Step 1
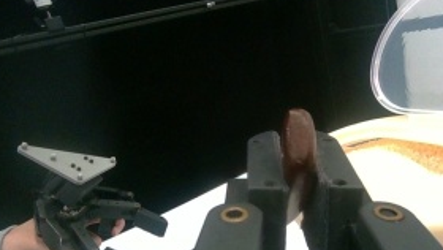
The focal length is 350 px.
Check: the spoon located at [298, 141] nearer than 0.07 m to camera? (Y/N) N
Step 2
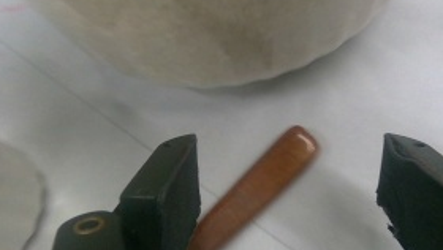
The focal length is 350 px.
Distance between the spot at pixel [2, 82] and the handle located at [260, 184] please 0.15 m
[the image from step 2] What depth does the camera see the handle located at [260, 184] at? 0.13 m
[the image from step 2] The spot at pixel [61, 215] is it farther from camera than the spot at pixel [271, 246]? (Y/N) Y
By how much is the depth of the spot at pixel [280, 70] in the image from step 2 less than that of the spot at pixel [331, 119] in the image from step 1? 1.46 m
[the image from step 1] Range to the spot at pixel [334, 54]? 1.55 m
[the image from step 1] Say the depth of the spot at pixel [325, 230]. 0.08 m
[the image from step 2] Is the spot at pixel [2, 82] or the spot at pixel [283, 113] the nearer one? the spot at pixel [283, 113]
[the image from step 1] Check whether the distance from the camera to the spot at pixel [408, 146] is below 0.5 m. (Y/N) Y
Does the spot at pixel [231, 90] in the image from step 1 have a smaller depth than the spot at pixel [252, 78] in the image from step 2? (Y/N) N
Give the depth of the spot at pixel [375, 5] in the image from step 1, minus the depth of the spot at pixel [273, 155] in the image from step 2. 1.29 m
